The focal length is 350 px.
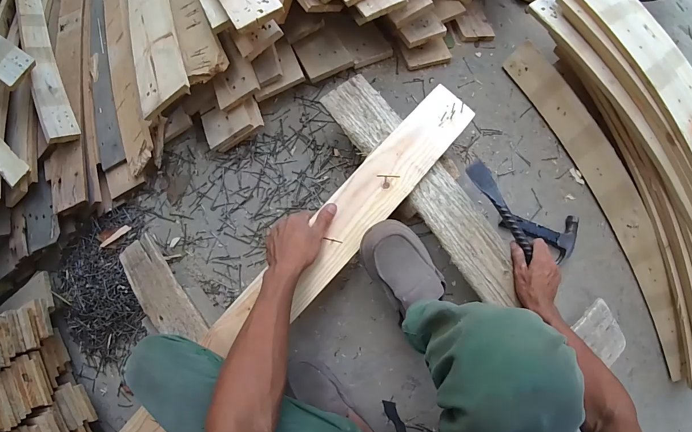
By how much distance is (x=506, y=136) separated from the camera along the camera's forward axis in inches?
27.72

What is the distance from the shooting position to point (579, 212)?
0.68 meters

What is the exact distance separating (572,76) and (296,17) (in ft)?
2.14

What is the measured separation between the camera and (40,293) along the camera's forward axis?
563 mm

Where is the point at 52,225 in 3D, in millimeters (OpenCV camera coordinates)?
(-688, 28, 609)

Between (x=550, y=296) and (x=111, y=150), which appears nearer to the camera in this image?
(x=550, y=296)

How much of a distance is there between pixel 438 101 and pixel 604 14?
404mm

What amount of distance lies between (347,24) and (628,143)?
684mm

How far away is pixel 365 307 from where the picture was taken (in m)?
0.66

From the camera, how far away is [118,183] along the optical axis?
66.6 cm

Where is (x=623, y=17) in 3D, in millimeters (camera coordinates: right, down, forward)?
(557, -396, 451)

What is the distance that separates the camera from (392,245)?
1.766ft

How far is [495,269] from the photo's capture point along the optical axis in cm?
56.5

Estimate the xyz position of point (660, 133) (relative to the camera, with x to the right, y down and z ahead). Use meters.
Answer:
(0.606, -0.153, 0.457)

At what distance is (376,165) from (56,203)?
685 millimetres

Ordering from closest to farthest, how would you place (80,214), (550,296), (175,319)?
(550,296), (175,319), (80,214)

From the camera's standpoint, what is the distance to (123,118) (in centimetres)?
66.1

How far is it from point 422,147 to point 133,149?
590mm

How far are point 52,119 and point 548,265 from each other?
1.03 meters

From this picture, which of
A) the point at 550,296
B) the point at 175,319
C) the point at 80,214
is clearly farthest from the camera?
the point at 80,214

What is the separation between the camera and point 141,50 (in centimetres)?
59.2

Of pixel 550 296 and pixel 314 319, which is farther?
pixel 314 319
